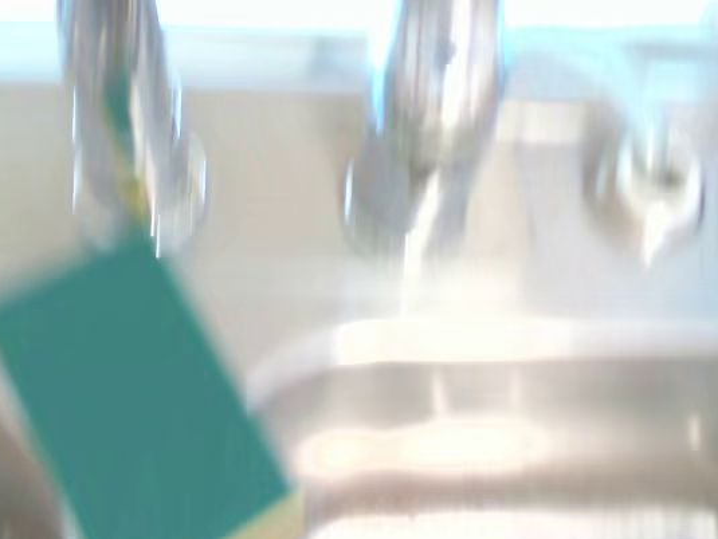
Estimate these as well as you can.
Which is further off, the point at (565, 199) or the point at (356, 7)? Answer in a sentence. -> The point at (356, 7) is further.
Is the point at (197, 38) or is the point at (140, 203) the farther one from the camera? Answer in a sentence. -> I think the point at (197, 38).
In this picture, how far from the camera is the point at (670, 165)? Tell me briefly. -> Looks like 31.5 centimetres.
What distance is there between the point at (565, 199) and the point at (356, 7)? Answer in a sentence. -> My estimate is 22.1 centimetres.
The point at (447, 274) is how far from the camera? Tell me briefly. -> Approximately 29.6 centimetres.
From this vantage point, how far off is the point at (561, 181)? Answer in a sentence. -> It's 32.2 centimetres away.
